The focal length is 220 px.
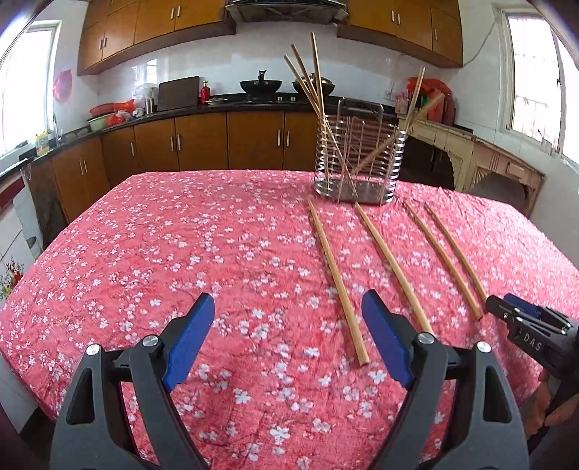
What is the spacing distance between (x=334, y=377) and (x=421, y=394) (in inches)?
3.79

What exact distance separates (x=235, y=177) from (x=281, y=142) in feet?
3.460

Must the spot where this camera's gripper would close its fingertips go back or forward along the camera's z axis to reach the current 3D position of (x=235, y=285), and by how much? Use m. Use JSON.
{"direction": "forward", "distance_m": 0.063}

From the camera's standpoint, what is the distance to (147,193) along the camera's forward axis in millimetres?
355

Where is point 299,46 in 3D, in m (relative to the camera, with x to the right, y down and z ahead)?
(0.087, -1.593, 1.378)

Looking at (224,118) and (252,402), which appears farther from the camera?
(224,118)

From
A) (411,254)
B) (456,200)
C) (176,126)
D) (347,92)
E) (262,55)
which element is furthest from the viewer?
(347,92)

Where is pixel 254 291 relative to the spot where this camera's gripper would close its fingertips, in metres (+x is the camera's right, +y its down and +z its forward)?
(-0.030, 0.014, 0.058)

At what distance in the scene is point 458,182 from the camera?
28.53 inches

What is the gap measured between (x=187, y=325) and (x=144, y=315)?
109mm

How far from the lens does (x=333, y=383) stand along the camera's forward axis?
12.2 cm

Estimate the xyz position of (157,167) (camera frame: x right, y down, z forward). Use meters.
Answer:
(-0.975, -0.499, 1.397)

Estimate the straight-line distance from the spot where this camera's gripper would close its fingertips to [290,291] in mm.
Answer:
63

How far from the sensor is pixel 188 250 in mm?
229

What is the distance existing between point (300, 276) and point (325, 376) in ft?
0.329

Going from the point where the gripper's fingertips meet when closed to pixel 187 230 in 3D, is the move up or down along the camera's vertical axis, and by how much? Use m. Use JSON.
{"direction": "up", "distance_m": 0.041}

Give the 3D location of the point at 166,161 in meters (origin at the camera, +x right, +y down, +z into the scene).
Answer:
(-0.885, -0.534, 1.373)

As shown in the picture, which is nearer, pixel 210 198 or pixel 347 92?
pixel 210 198

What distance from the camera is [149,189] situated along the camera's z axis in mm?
366

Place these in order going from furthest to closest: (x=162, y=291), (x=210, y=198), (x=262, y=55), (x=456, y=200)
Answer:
(x=262, y=55)
(x=456, y=200)
(x=210, y=198)
(x=162, y=291)

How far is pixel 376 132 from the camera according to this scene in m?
0.302

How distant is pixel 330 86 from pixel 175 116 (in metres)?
1.097

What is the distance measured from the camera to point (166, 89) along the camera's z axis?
1.456 meters

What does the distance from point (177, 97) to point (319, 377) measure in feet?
7.032

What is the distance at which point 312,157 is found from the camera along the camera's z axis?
1.421m

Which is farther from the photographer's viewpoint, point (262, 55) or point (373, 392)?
point (262, 55)

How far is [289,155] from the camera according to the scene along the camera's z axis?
4.624ft
